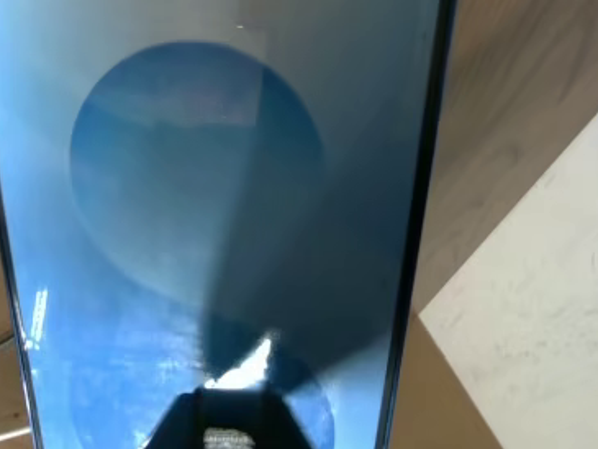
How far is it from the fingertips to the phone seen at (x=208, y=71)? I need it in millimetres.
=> About 61 mm.
